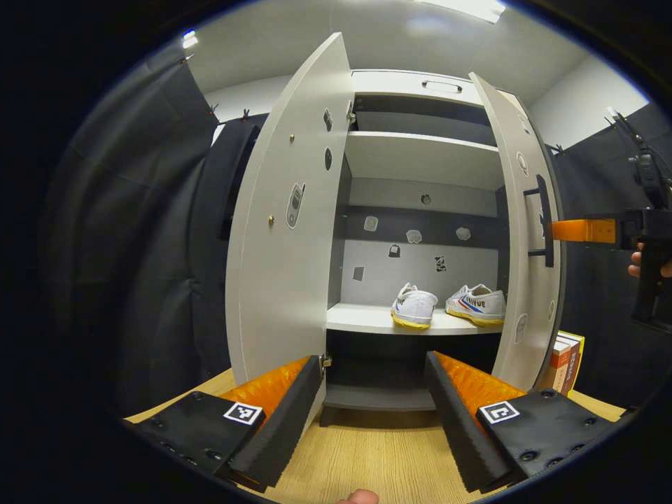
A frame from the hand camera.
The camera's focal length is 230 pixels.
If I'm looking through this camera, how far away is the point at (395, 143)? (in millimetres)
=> 457
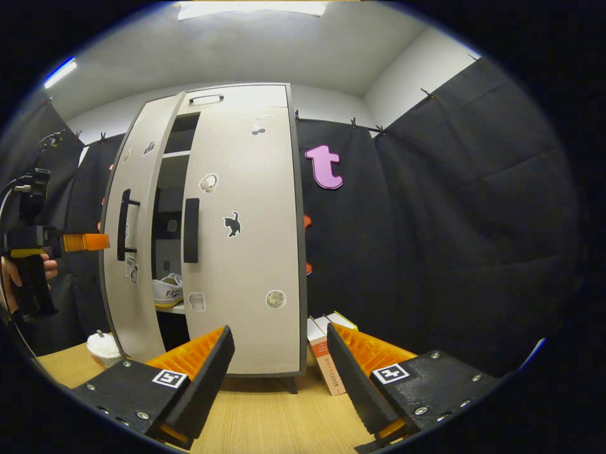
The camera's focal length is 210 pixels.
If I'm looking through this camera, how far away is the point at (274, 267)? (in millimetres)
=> 431
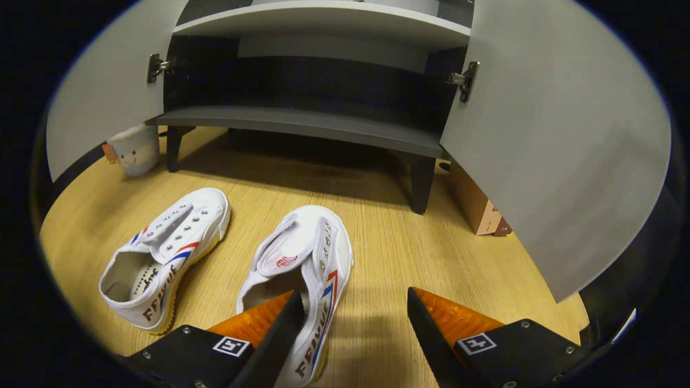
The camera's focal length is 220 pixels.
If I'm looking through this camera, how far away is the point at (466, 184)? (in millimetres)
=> 354
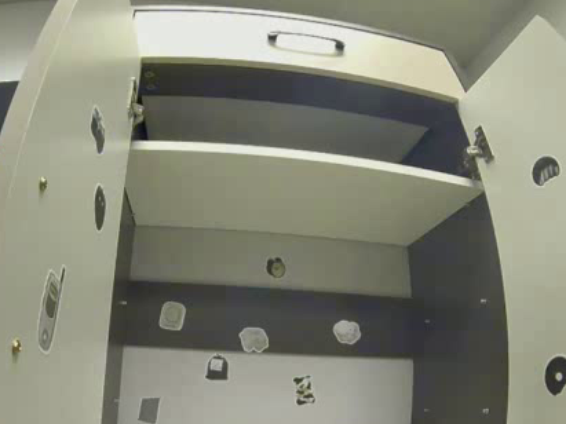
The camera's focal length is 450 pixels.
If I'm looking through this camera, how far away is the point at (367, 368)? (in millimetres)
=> 677
